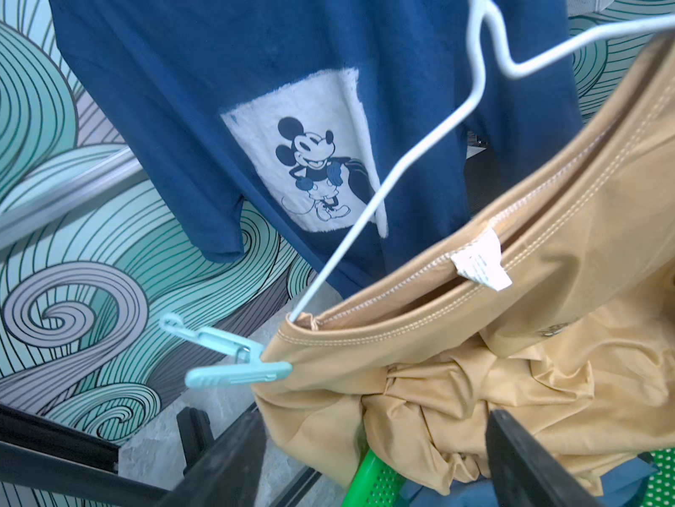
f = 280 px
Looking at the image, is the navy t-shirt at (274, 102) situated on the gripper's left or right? Left.
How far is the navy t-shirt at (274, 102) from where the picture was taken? 29.6 cm.
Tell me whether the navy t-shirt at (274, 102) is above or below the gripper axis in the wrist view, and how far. Up: 9.0 cm.
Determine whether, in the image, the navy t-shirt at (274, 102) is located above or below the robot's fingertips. Above.
